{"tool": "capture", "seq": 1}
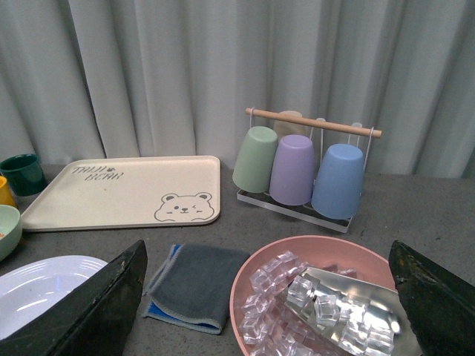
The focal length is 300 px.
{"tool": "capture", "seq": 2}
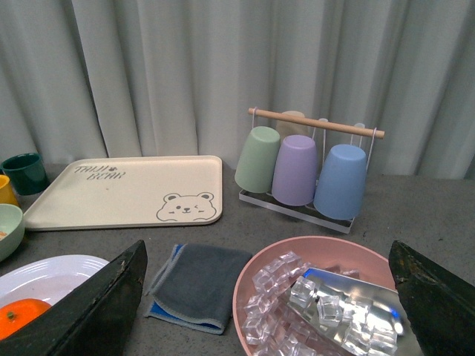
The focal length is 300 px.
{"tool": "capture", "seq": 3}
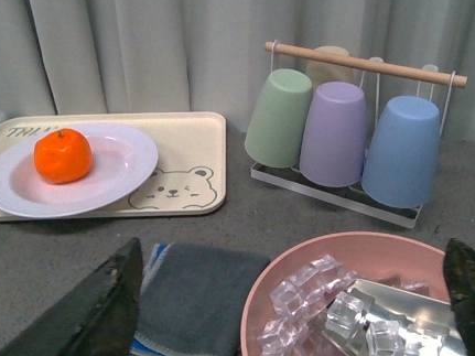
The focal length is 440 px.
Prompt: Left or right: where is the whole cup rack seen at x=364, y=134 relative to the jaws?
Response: Right, as far as I can tell.

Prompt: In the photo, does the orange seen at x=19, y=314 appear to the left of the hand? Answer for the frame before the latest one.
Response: yes

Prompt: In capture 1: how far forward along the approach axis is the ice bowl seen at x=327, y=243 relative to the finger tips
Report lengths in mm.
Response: Estimated 212 millimetres.

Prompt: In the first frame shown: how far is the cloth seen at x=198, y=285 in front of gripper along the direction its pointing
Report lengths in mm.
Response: Close to 212 millimetres.

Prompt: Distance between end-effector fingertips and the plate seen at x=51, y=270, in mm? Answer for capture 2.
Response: Estimated at 441 millimetres.

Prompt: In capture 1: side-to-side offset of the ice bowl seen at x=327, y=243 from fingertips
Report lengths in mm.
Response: 105 millimetres right, approximately.

